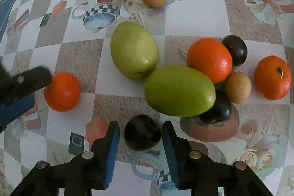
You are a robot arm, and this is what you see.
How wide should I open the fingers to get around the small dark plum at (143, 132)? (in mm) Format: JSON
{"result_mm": 28}
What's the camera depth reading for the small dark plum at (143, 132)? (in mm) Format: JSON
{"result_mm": 111}
